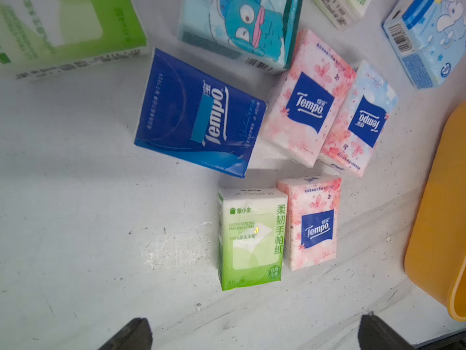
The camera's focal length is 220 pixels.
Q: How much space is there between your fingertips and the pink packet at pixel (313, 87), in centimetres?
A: 14.1 centimetres
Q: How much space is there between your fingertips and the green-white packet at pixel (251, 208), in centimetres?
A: 8.0 centimetres
